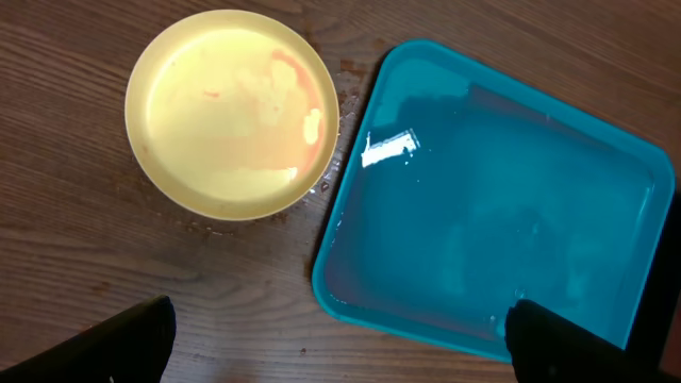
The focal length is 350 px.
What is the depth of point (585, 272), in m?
0.43
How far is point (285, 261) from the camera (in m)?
0.35
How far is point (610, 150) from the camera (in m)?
0.43
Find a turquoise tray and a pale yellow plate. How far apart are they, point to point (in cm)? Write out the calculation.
Turquoise tray: pixel (500, 225), depth ≈ 40.0 cm
Pale yellow plate: pixel (232, 111), depth ≈ 32.3 cm
Difference across the image ≈ 30.9 cm
Depth difference = 40.0 - 32.3 = 7.7 cm
Total distance = sqrt(difference across the image^2 + depth difference^2) = sqrt(30.9^2 + 7.7^2) = 31.8 cm
